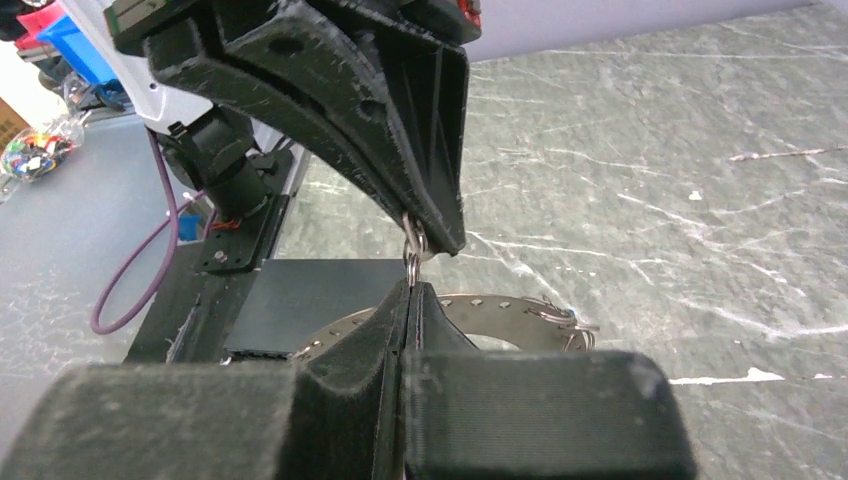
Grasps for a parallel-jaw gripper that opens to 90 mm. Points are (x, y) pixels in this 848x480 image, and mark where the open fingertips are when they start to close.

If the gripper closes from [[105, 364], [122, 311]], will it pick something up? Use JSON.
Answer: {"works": true}

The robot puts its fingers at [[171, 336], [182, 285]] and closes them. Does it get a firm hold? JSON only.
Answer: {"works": false, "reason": "off_balance"}

